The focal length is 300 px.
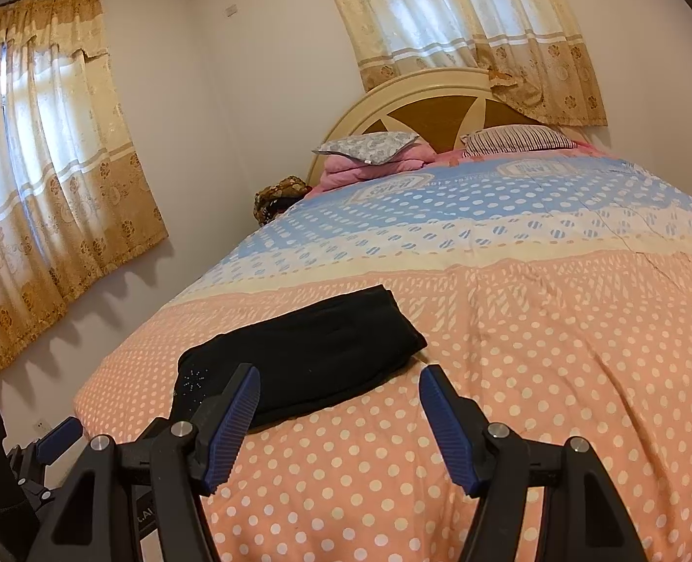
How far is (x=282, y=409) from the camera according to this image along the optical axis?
0.947 feet

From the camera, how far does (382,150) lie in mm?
1324

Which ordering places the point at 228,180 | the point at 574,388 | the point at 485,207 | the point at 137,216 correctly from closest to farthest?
the point at 574,388 < the point at 485,207 < the point at 137,216 < the point at 228,180

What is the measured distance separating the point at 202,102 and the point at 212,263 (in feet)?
4.067

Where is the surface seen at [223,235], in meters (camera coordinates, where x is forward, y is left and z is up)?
(1.915, 0.833, 0.313)

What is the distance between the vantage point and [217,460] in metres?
0.067

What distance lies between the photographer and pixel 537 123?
133.7 centimetres

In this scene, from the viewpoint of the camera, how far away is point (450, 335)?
0.320m

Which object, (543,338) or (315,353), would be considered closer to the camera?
(543,338)

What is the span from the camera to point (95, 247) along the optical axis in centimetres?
104.5

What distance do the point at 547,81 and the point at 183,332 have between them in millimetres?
2104

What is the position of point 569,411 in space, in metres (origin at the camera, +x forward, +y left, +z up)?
(0.176, -0.182, -0.103)

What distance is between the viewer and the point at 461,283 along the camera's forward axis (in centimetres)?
40.1

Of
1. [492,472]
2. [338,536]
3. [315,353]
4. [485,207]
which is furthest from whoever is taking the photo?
[485,207]

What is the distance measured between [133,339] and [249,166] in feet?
6.232

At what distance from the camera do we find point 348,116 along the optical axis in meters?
1.753

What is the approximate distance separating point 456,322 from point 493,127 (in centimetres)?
156.7

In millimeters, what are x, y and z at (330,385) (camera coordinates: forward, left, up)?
(293, 15, -106)

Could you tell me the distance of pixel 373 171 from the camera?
1.399 meters

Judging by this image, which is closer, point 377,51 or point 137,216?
point 137,216

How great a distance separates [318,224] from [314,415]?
0.707 meters

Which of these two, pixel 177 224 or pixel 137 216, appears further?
pixel 177 224

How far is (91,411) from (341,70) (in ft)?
6.914
